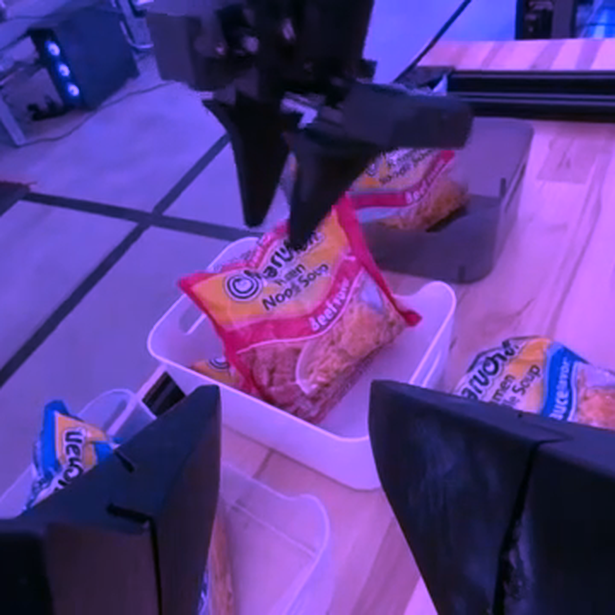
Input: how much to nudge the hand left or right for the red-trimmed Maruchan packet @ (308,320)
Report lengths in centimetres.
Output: Right by 3.5 cm
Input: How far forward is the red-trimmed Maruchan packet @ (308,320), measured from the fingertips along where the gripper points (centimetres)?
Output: Roughly 25.8 cm
